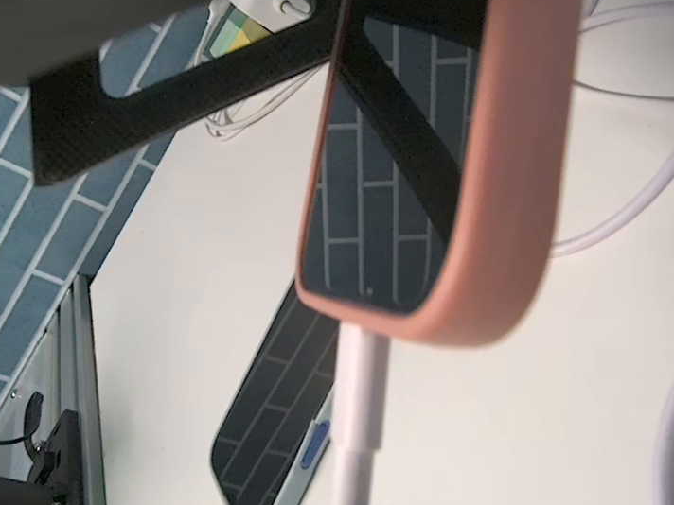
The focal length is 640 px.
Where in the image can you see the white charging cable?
(361, 408)

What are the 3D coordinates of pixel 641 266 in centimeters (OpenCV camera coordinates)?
(9.0, 0.3, 19.2)

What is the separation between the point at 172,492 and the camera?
1.197 ft

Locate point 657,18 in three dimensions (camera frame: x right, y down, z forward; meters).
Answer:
(0.113, -0.078, 0.219)

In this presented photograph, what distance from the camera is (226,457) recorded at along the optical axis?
1.033 ft

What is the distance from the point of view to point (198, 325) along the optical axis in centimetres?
41.7

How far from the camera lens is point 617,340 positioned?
0.624ft

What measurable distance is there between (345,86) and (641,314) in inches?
5.10

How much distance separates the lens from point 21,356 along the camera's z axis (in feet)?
2.395

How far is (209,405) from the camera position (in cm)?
36.7

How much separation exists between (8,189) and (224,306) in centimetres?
38.8

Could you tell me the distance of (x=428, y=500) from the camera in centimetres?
22.0

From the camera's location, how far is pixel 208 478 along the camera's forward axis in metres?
0.343

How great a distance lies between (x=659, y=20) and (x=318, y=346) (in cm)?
18.2

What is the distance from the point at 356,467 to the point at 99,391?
46.2 centimetres
